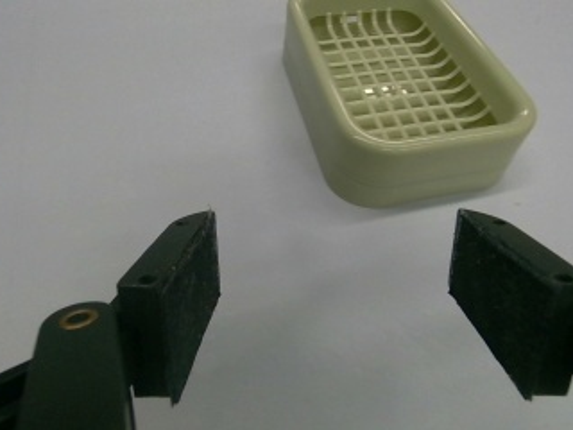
In this picture, how far from the camera is the dish at (x=407, y=99)? Answer N/A if you can't see it.

Around 7.1 inches.

